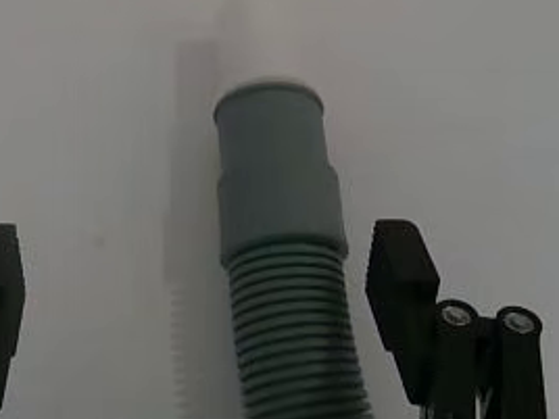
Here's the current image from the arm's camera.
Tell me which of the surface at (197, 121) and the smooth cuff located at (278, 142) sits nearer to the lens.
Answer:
smooth cuff located at (278, 142)
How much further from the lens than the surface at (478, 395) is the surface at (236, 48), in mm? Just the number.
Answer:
50
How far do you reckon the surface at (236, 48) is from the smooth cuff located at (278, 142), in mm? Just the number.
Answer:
30
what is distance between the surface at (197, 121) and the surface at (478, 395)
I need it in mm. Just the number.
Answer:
97
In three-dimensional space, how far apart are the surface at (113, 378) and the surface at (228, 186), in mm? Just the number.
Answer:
48
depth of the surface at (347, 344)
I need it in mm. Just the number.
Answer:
163
